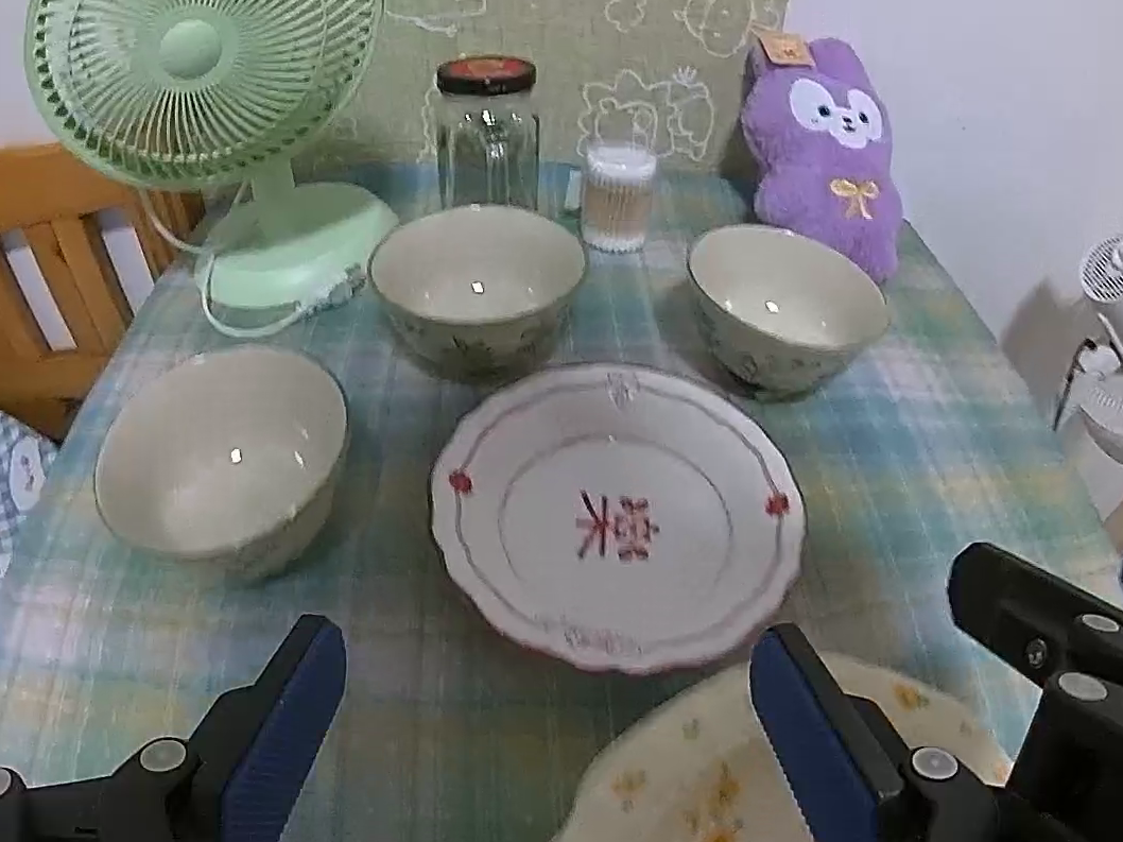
**To swap the purple plush at (816, 129) and the green fan at (204, 14), which way should someone at the camera slide the green fan at (204, 14), left or right?**
right

**Say the green fan at (204, 14) is blown rightward. Does it drift toward the edge or the middle of the image?**
the middle

**If this photo were printed and then turned round through a full circle, which side would the purple plush at (816, 129) be on, right or left?**
right

**Which direction should the purple plush at (816, 129) be pushed, toward the camera or away from the camera, so it ends up the same distance from the lens as the green fan at (204, 14)?**
toward the camera

